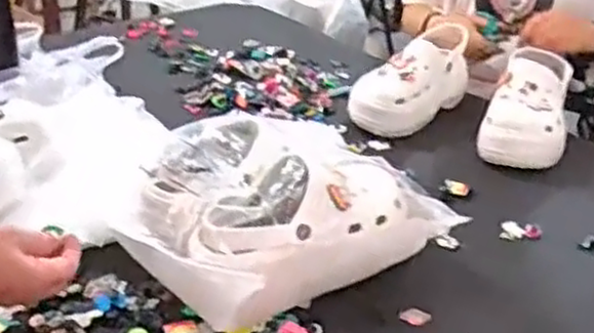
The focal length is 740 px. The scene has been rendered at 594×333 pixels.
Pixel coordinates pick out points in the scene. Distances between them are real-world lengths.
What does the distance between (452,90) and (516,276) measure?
42.8 centimetres

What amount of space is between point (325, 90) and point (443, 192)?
33.4 centimetres

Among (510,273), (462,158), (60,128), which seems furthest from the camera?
(462,158)

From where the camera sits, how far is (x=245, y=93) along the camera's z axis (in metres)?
1.167

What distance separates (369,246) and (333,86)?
1.736 feet

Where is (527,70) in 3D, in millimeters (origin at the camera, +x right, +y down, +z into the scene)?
(321, -134, 1026)

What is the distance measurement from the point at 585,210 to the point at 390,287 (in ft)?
1.001

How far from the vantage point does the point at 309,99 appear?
1156 mm

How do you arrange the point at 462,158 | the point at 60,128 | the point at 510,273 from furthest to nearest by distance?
the point at 462,158, the point at 60,128, the point at 510,273

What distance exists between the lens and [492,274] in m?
0.792

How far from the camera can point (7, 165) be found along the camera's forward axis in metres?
0.838

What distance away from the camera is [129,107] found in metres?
1.021

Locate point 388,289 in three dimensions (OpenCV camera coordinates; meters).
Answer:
(0.093, 0.125, 0.752)

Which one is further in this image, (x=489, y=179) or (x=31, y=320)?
(x=489, y=179)

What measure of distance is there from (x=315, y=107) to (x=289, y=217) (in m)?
0.471

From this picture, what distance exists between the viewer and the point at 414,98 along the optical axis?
106.7 centimetres

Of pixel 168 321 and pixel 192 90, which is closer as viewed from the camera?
pixel 168 321

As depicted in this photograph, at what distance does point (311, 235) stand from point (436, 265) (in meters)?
0.180

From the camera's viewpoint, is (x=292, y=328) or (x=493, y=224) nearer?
(x=292, y=328)

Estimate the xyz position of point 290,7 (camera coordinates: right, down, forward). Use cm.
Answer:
(-1.8, -47.4, 222.1)

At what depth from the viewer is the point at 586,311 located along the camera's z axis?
2.409 feet

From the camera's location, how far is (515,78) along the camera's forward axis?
1.024 meters

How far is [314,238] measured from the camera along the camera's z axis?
0.692m
